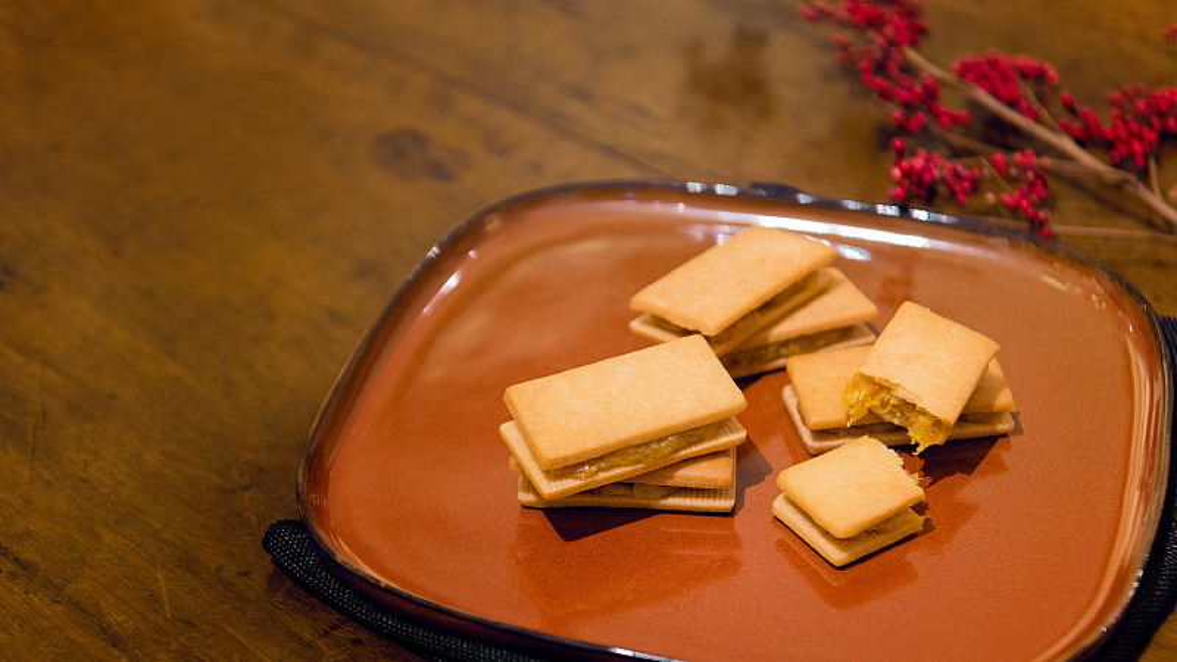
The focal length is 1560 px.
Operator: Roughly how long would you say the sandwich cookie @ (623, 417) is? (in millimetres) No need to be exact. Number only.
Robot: 67
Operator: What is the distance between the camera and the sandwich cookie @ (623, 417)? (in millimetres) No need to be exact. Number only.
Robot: 437
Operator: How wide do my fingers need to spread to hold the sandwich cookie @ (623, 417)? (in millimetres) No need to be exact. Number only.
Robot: 33
